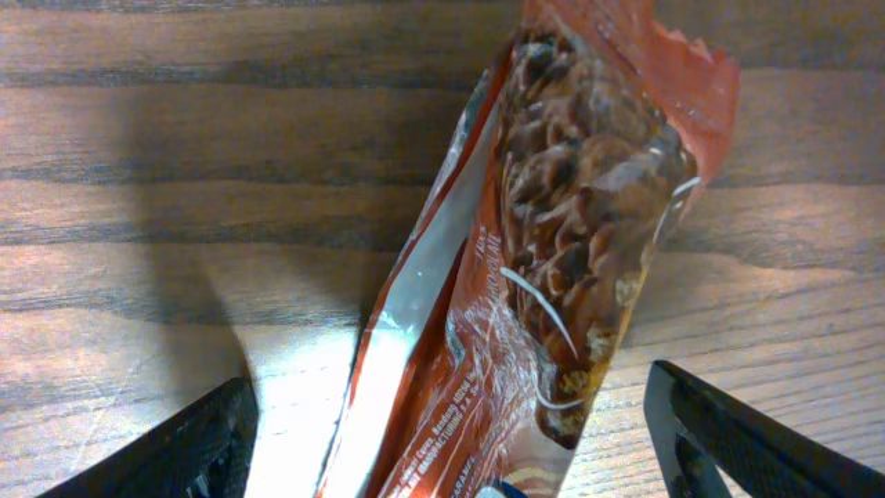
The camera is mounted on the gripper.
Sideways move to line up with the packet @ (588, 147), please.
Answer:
0.9 inches to the right.
